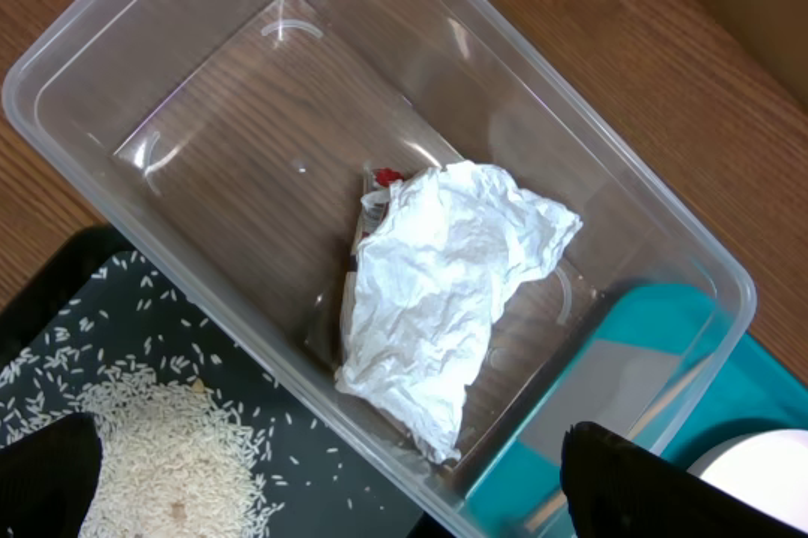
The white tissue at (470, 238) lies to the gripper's right.
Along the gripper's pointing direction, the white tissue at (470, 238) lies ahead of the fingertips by 19 centimeters.
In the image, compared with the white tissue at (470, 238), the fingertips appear lower.
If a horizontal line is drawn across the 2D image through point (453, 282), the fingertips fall below it.
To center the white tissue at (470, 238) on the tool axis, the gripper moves 8 centimeters right and 3 centimeters down.
